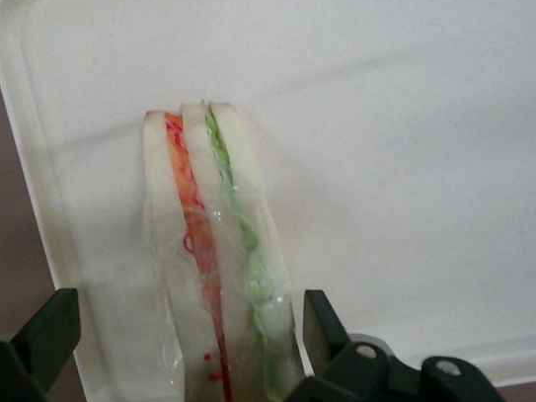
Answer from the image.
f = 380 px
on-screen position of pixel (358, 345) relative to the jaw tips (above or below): below
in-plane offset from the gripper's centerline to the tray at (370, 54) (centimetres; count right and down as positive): (8.9, -10.7)
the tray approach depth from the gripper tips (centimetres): 5.3
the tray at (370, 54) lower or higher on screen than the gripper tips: higher
